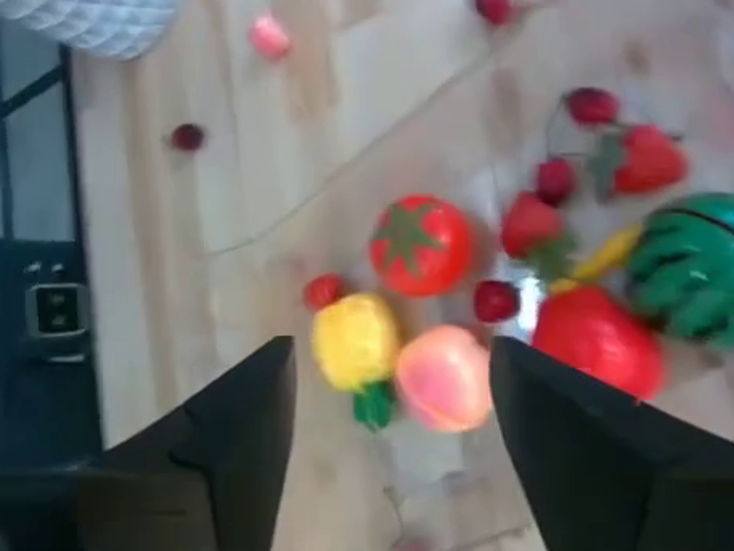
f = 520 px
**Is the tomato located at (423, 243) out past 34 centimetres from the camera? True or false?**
false

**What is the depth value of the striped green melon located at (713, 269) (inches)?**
about 7.6 inches

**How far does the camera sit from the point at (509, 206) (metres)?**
about 0.290 metres

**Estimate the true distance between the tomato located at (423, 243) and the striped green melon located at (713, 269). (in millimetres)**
about 120 millimetres

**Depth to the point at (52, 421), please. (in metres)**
about 0.442 metres

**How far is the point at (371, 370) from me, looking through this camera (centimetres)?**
about 28.2 centimetres

